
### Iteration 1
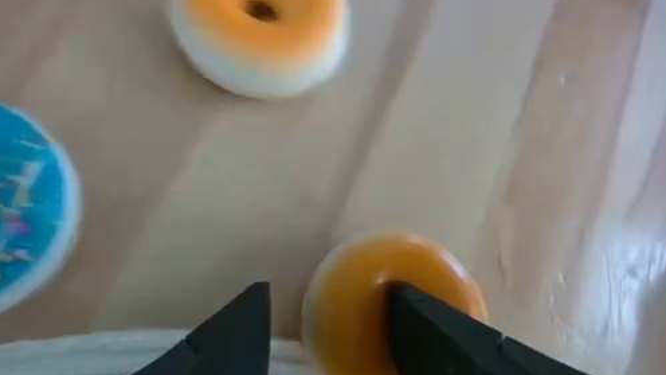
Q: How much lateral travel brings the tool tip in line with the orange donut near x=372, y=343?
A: Right: 0.3 inches.

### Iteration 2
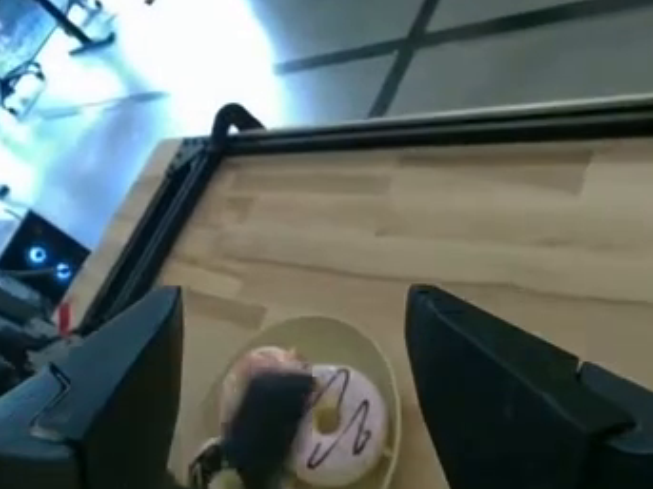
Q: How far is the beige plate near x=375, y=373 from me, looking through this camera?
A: 17.4 inches.

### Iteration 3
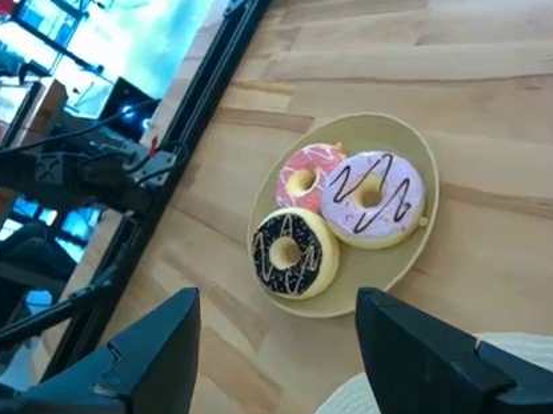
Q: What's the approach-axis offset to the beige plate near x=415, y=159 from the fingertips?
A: 10.3 inches.

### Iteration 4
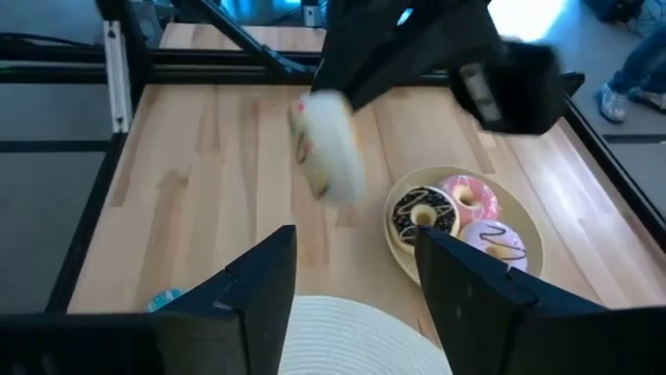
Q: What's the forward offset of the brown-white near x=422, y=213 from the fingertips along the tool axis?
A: 10.7 inches.
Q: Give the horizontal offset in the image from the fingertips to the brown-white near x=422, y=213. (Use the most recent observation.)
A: Right: 3.8 inches.

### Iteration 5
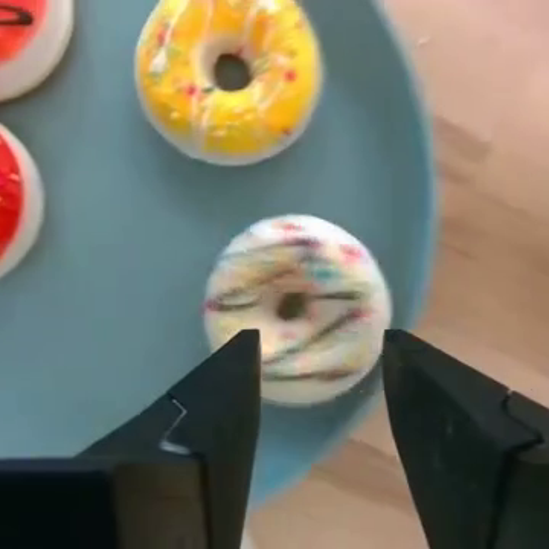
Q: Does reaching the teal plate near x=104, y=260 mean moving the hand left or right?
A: Left.
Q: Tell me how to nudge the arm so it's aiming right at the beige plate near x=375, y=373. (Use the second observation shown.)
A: Right: 3.1 inches and down: 8.1 inches.
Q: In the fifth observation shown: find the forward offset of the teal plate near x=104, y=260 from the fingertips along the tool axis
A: 1.7 inches.
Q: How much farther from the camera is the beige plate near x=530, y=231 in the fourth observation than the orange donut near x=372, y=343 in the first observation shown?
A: 12.5 inches.
